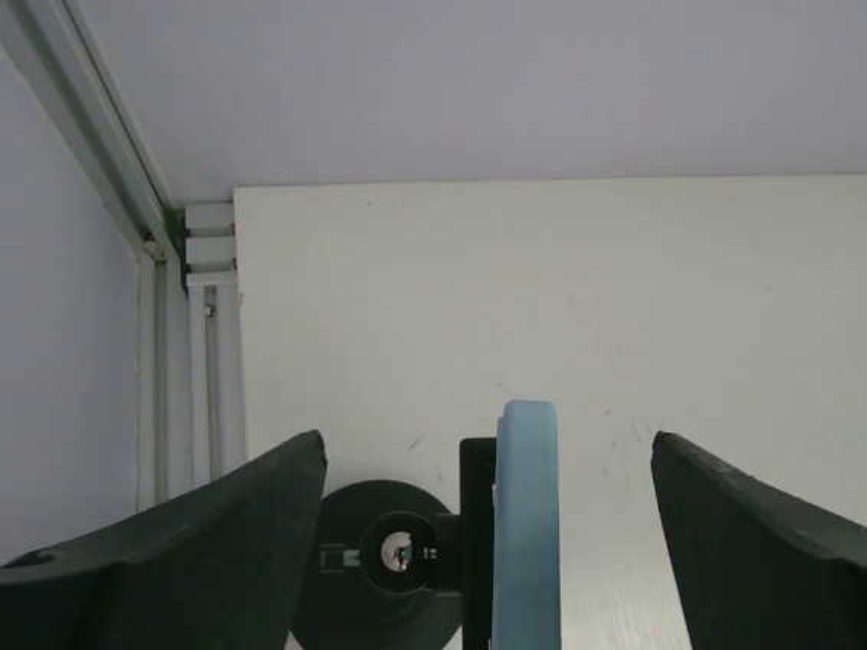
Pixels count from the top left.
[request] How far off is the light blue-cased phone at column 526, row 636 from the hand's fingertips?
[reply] Close to 1.8 inches.
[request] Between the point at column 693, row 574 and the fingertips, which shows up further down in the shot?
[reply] The point at column 693, row 574 is further down in the shot.
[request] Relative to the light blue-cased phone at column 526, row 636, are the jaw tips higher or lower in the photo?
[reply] In the photo, the jaw tips appear higher than the light blue-cased phone at column 526, row 636.
